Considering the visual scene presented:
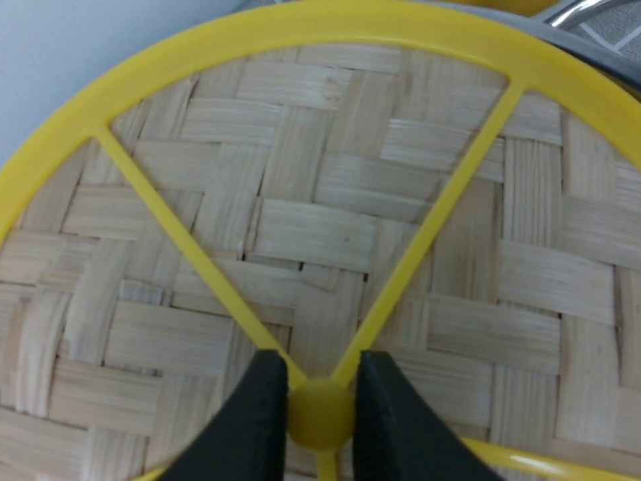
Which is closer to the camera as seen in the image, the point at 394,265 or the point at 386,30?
the point at 394,265

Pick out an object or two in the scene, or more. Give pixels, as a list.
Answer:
- lid (313, 234)

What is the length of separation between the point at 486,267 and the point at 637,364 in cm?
3.5

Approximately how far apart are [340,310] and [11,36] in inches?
7.28

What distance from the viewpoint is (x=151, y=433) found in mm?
128

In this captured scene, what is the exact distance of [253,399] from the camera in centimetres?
9.5

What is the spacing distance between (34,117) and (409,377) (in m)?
0.222

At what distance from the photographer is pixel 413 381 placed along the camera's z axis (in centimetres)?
11.8

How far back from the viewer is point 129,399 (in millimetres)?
131

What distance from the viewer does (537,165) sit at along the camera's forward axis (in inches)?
5.56

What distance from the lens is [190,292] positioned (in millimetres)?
138

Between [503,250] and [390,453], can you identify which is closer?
[390,453]

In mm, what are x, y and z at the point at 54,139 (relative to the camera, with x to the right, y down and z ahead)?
(-70, -27, 159)

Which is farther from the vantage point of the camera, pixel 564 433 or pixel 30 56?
pixel 30 56

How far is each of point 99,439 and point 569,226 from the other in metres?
0.113

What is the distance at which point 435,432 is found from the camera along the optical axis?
8.6 centimetres

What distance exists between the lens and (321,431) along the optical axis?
10.4cm

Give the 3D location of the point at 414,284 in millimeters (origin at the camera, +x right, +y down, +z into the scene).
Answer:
(20, 9, 126)
